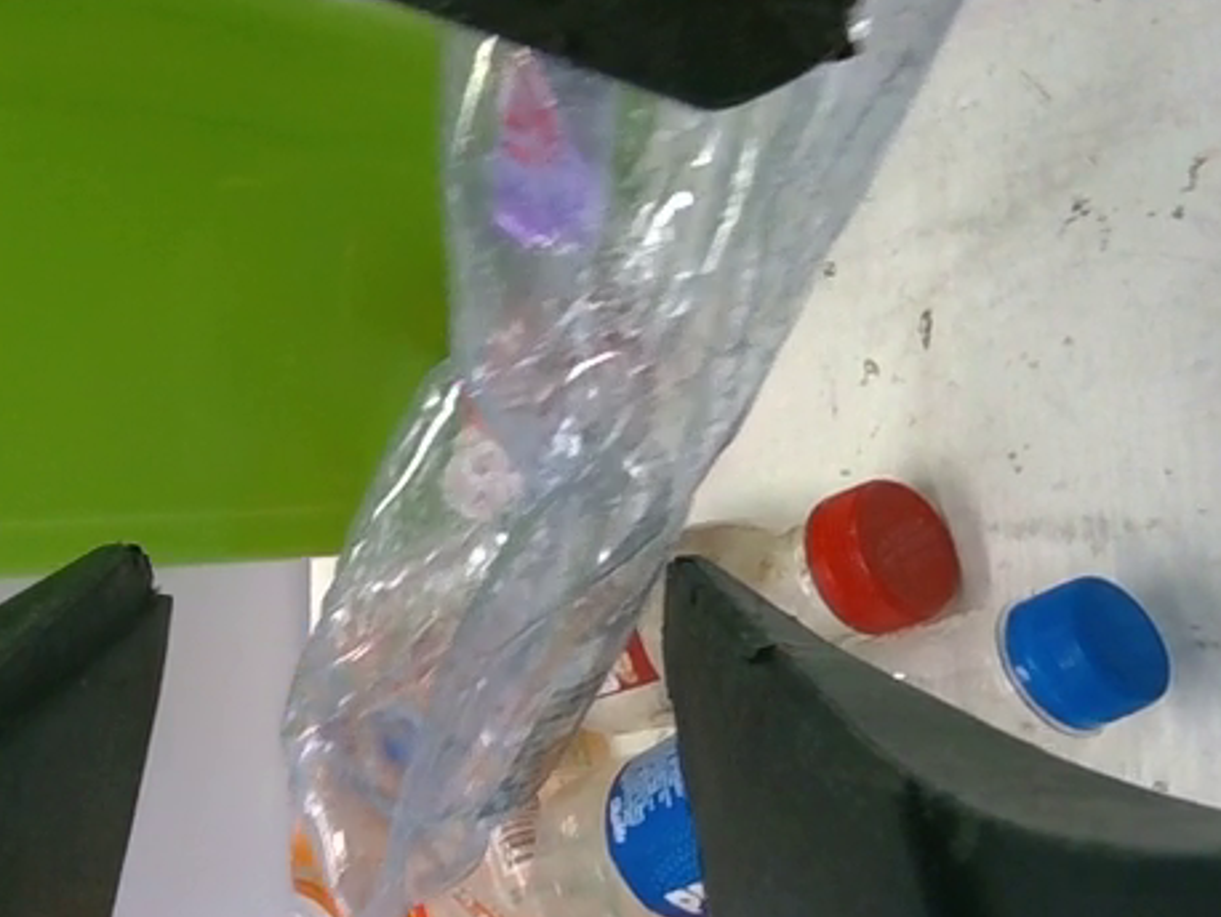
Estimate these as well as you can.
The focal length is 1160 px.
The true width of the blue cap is 3.3 cm.
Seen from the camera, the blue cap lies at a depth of 24.1 cm.
